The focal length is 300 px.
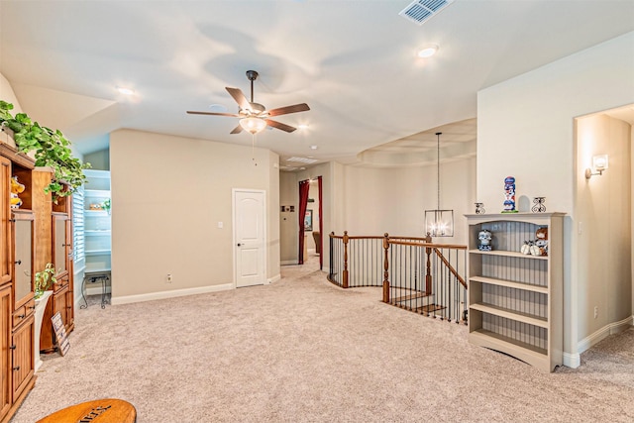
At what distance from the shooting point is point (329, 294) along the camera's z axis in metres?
5.73

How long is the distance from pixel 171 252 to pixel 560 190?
19.0 feet

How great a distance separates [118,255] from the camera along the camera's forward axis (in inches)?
203

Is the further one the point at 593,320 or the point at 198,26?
the point at 593,320

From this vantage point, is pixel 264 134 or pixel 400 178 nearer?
pixel 264 134

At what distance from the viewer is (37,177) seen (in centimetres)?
313

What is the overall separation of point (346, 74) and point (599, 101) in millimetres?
2363

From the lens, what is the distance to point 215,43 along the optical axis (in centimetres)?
267

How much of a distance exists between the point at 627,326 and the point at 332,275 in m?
4.94

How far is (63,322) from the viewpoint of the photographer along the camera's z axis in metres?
3.67

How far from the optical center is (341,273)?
7.83 m

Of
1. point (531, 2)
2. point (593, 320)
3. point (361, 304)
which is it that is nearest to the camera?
point (531, 2)

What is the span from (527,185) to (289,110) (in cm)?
264

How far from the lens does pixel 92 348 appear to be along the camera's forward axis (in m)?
3.42

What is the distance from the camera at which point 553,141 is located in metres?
3.09

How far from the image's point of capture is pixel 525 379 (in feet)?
8.89

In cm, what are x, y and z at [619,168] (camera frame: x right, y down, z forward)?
(380, -53, 383)

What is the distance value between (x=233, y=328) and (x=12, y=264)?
7.75 ft

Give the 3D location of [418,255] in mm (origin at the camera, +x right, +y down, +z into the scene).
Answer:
(2687, 1153, 8070)

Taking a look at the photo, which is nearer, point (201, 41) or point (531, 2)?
point (531, 2)

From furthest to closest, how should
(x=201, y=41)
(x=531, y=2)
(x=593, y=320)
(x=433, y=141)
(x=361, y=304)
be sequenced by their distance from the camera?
(x=433, y=141), (x=361, y=304), (x=593, y=320), (x=201, y=41), (x=531, y=2)

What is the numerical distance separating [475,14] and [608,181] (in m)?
2.85

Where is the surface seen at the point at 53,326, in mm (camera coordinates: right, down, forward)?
(-2786, 1217, 3230)
